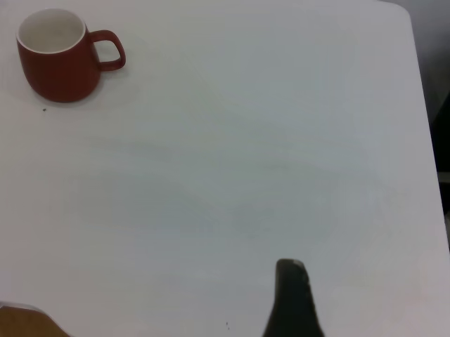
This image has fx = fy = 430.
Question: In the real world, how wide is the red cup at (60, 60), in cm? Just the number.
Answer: 10.2

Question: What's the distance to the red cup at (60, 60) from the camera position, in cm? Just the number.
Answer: 50.0

